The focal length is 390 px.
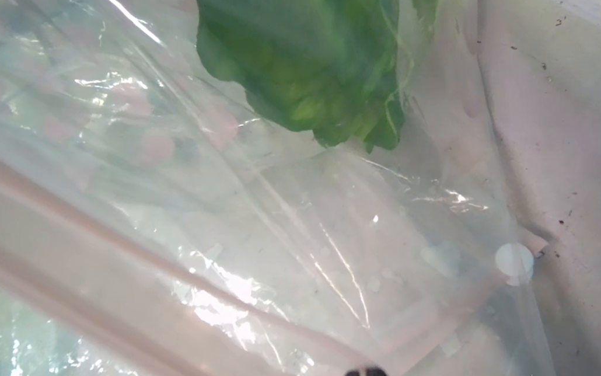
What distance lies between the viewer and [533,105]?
208 mm

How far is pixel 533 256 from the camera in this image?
18.2 cm

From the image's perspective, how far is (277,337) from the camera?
7.93 inches

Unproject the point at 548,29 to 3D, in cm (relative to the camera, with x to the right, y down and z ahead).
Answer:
(15.6, -9.3, 22.2)

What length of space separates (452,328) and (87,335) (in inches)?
7.48

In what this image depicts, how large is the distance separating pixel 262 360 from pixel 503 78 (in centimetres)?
19.8

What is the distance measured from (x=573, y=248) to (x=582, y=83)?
9.2cm

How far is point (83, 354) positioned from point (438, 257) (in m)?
0.191

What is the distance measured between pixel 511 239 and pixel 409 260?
0.172ft

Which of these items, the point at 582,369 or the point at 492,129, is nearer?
the point at 582,369

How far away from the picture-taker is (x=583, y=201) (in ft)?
0.599

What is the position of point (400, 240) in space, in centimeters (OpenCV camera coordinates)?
(5.3, 2.5, 20.0)

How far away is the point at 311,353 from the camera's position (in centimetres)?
19.5

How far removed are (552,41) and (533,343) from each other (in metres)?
0.165

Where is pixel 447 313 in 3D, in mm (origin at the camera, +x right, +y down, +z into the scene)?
(71, 56, 183)

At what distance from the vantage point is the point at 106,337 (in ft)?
0.748

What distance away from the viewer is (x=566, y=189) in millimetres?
187

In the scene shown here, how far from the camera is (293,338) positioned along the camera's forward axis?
7.83 inches

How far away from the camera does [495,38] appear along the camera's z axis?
0.230 meters
